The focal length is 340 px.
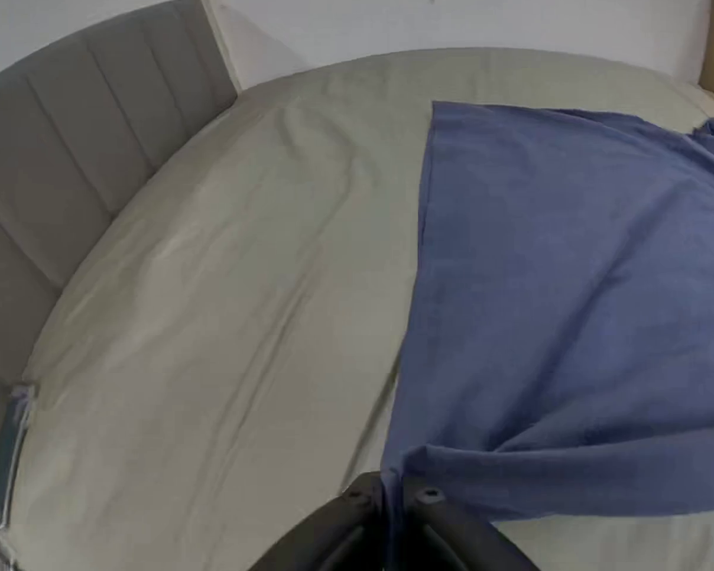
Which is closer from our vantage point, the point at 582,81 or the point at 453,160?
the point at 453,160

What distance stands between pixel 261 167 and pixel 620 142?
421mm

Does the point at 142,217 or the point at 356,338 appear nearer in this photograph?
the point at 356,338

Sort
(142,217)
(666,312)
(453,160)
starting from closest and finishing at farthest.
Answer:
(666,312) → (453,160) → (142,217)

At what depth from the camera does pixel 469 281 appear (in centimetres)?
20.1

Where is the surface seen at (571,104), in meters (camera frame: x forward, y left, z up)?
(0.393, -0.306, 0.286)

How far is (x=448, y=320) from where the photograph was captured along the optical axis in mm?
186

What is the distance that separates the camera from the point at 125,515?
0.148 meters

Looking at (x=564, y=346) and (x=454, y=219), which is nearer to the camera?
(x=564, y=346)

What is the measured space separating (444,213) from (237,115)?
0.614 meters

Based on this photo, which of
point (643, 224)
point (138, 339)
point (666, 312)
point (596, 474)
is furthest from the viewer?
point (138, 339)

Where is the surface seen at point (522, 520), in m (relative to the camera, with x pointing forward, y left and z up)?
(0.107, -0.069, -0.099)

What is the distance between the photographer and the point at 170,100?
61.0 cm

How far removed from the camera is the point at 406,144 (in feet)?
1.166

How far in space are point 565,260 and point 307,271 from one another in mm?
180

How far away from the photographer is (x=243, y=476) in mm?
155

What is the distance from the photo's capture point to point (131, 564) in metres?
0.125

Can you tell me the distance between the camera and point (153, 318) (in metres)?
0.263

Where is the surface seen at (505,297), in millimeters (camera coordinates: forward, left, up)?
(185, -87, -5)

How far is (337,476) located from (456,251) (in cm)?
15.9

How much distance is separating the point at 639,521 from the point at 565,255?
6.54 inches

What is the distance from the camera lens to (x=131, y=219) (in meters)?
0.444

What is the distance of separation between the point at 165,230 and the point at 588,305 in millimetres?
425
